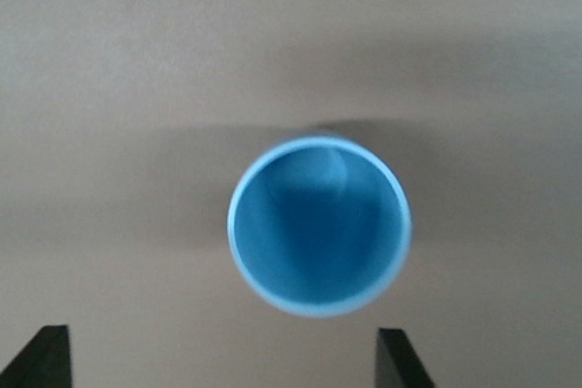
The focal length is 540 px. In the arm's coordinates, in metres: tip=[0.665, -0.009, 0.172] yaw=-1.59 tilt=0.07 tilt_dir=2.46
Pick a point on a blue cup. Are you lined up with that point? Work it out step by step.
Blue cup: at (318, 214)
Going straight down, the gripper lands at: (251, 221)
Gap right in the image ≈ 0.040 m
Gap up in the image ≈ 0.005 m
Image right, in the arm's axes = (cos(yaw), sin(yaw)) = (cos(-1.59), sin(-1.59)) = (-0.019, -1.000)
Image up, in the arm's axes = (-sin(yaw), cos(yaw)) = (1.000, -0.019)
Move = gap right · image right + gap up · image up = 0.040 · (-0.019, -1.000) + 0.005 · (1.000, -0.019) = (0.004, -0.040) m
New position = tip + move = (0.665, -0.009) + (0.004, -0.040) = (0.669, -0.049) m
Length of the move = √(0.004² + (-0.040)²) = 0.040 m
Lined up (within 0.02 m)? 0.040 ≥ 0.02, so no
